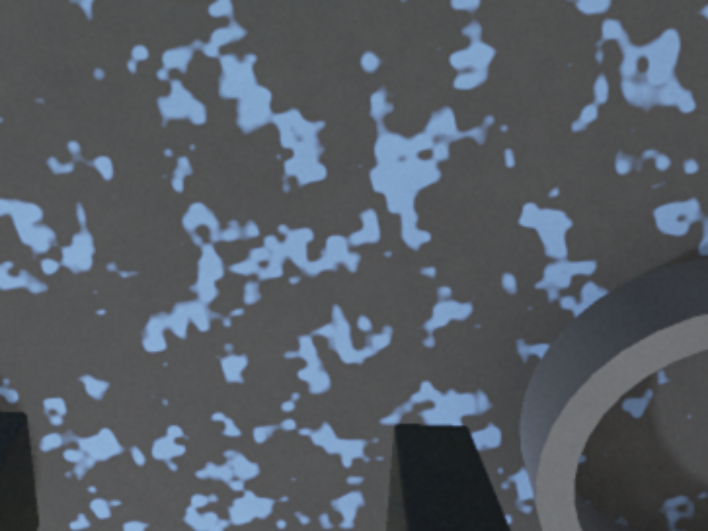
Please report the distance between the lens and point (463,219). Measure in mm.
About 231 mm.
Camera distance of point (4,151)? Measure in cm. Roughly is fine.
Its depth is about 22 cm.
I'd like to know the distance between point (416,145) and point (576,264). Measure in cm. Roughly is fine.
roughly 5 cm
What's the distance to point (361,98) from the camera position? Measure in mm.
Around 218 mm.
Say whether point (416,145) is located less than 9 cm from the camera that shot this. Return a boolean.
False
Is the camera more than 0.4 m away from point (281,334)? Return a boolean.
False
